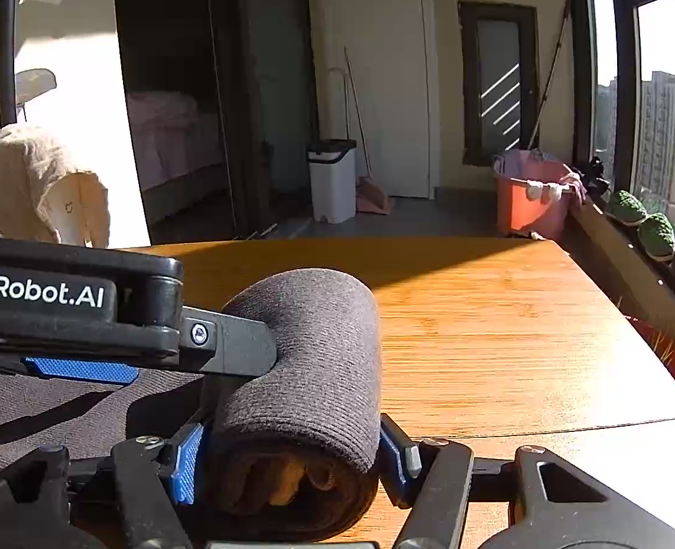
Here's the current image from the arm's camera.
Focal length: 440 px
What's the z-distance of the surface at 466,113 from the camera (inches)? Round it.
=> approx. 92 inches
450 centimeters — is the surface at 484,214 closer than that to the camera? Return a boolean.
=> true
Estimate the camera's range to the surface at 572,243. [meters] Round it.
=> approx. 1.76 meters
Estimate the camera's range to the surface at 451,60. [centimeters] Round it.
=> approx. 223 centimeters
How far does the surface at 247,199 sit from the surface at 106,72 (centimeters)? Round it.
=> approx. 102 centimeters
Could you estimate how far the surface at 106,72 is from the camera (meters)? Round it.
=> approx. 0.84 meters
